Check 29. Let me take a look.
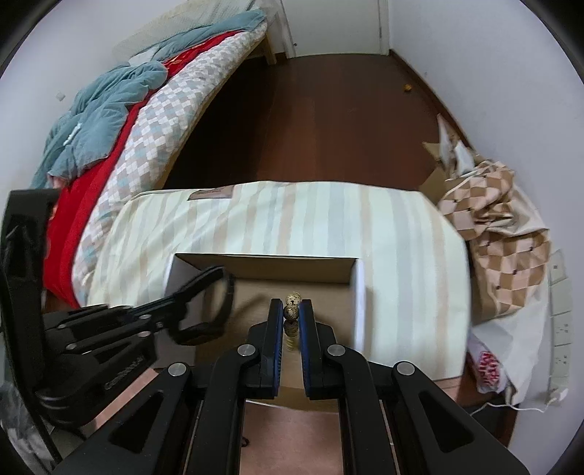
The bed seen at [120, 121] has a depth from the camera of 425 millimetres.
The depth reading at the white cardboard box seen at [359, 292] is 155 millimetres.
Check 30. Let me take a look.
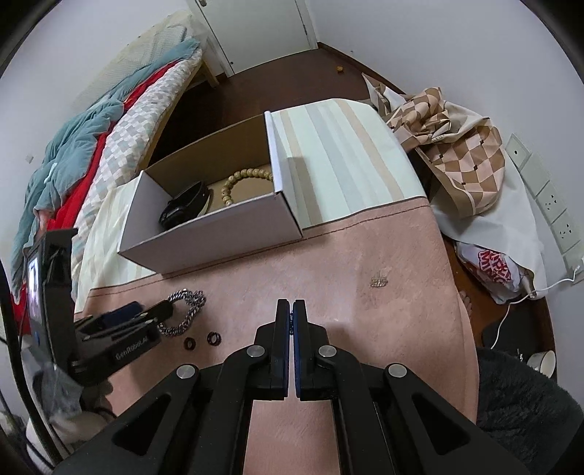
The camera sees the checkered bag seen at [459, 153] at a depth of 442 millimetres.
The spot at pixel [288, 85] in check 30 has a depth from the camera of 1216 millimetres.
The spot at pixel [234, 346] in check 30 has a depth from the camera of 180 millimetres.
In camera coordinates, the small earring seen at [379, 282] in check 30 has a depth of 171 millimetres.
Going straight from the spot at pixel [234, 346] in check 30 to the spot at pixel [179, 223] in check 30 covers 153 millimetres.
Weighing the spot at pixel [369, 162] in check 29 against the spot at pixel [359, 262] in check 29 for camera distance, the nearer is the spot at pixel [359, 262] in check 29.
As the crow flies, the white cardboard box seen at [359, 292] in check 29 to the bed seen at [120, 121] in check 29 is 719 millimetres.
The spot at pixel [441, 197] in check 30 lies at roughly 516 millimetres from the camera.
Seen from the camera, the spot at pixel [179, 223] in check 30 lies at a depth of 240 millimetres.
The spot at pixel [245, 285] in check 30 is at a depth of 202 millimetres.
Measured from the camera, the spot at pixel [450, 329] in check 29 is 181 millimetres away.
